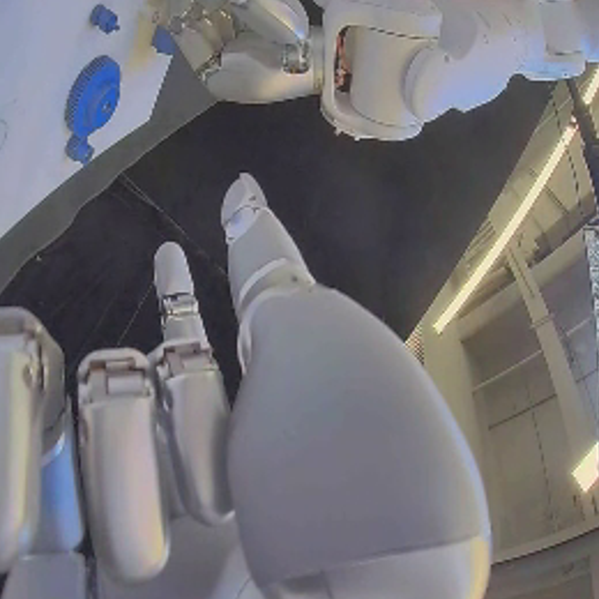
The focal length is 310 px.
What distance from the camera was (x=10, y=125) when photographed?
0.437 feet

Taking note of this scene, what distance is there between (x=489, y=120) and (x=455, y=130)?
0.185 meters

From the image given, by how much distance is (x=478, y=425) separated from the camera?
246.6 centimetres

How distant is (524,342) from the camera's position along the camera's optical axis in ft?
7.920

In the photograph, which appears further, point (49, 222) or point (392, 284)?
point (392, 284)

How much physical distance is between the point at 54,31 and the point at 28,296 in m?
0.687

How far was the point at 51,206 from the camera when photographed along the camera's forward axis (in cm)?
24.4

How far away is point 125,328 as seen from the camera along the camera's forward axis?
0.771 meters

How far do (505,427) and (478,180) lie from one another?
2.128 meters

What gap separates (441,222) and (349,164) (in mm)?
443

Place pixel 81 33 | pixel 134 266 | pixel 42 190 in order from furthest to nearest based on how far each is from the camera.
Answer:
pixel 134 266
pixel 42 190
pixel 81 33

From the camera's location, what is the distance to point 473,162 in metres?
1.136

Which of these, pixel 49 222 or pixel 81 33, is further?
pixel 49 222

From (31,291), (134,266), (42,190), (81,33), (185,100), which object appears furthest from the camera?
(134,266)

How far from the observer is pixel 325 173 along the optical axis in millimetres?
1062

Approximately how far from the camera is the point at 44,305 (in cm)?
60.3

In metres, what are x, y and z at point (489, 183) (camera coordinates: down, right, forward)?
(-0.400, 0.820, 1.185)

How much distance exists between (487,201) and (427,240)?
0.326 metres

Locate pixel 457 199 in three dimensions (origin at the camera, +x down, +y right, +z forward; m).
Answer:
(-0.329, 0.650, 1.180)

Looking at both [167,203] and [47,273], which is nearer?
[47,273]

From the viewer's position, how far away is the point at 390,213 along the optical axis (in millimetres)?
1156

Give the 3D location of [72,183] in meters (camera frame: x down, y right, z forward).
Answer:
(-0.103, -0.235, 0.264)

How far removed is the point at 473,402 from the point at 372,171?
7.246 ft
